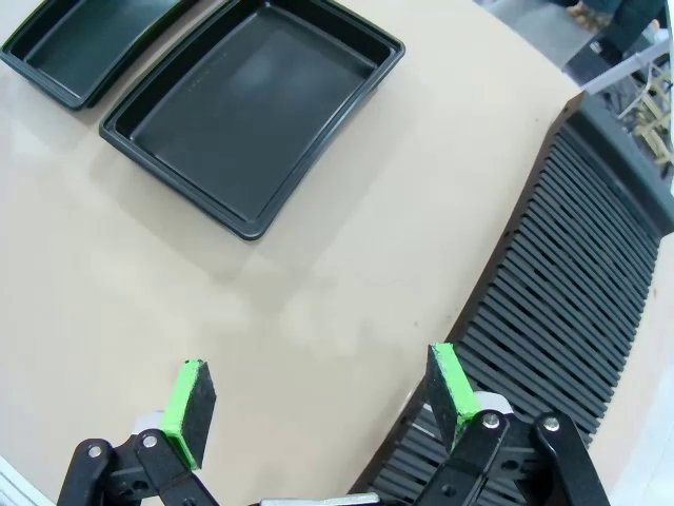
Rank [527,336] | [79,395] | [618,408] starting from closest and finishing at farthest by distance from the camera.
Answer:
1. [79,395]
2. [527,336]
3. [618,408]

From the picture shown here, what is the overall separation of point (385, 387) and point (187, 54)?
10.83 inches

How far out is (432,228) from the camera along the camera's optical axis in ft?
0.882

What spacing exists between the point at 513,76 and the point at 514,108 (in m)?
0.039

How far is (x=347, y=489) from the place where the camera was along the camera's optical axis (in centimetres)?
23.3

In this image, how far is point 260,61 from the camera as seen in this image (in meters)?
0.258

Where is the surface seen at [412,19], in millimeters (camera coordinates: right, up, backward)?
(66, 220, -293)

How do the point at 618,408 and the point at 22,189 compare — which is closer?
the point at 22,189

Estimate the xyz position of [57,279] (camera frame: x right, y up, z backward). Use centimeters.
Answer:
(-19.5, -1.3, -21.1)

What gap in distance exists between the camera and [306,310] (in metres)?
0.244

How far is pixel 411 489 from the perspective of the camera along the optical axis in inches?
8.72

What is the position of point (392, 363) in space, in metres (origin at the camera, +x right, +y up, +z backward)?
(0.036, -0.069, -0.250)

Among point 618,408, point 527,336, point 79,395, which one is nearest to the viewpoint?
point 79,395

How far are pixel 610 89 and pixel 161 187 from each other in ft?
6.857

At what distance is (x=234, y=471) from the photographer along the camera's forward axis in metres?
0.220

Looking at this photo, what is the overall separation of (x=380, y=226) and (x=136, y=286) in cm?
17.0

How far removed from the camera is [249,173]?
245 millimetres

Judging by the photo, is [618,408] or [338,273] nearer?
[338,273]

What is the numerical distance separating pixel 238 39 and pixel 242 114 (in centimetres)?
7.1

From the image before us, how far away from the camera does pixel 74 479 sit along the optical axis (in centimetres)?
6.5

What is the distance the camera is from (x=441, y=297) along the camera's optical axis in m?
0.264

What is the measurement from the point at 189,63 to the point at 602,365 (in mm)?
417

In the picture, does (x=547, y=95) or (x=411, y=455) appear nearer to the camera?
(x=411, y=455)
